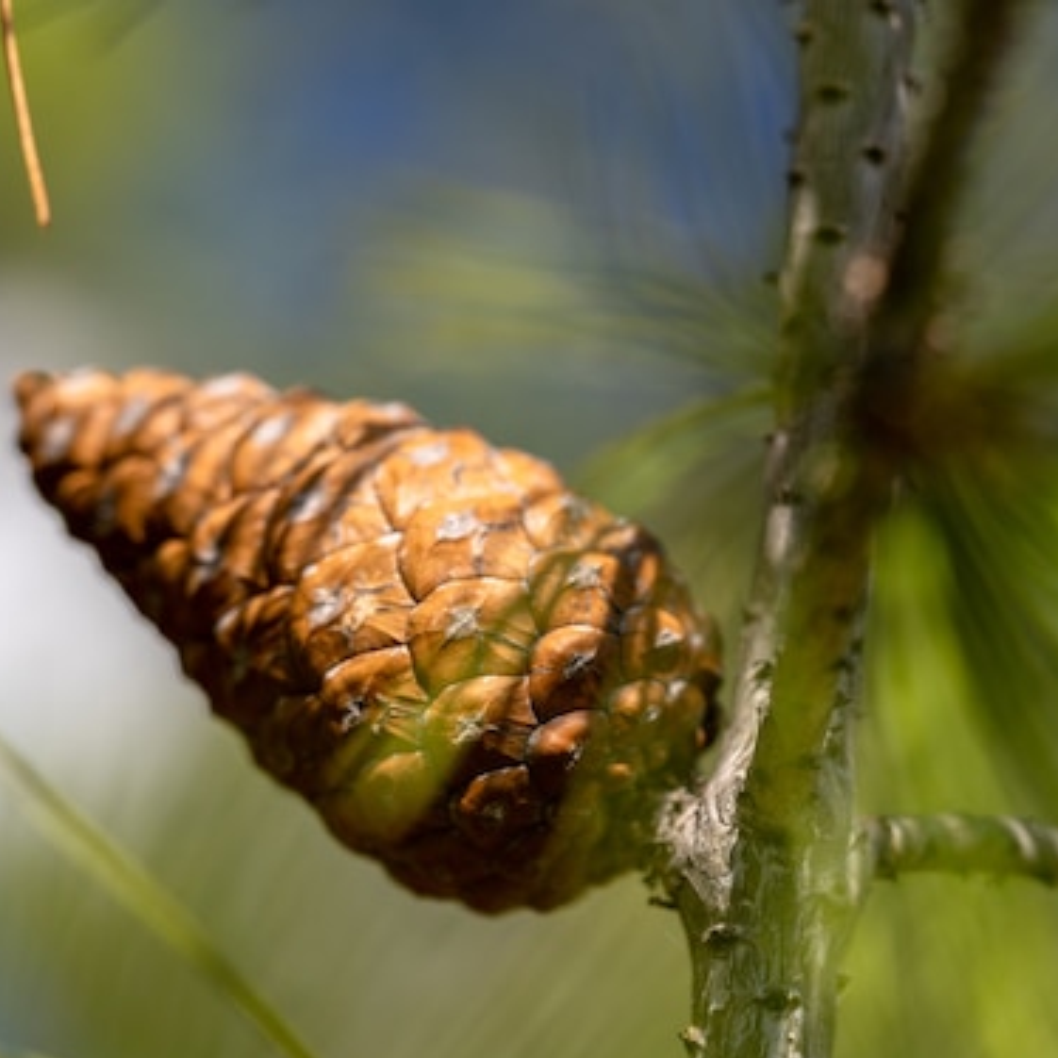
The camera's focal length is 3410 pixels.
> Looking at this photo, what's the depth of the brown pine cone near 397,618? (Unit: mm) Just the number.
363
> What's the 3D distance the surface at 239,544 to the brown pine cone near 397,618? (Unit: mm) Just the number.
27
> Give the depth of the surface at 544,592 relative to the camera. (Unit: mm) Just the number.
362
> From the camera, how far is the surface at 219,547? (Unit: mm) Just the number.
383
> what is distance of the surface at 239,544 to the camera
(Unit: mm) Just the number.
381
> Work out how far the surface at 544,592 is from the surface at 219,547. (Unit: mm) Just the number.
43
